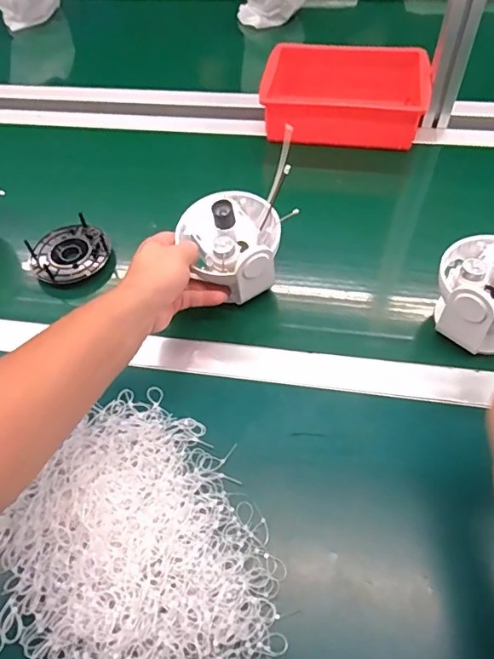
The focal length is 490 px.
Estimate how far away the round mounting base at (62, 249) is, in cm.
64.1
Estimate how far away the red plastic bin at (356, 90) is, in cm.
76.4
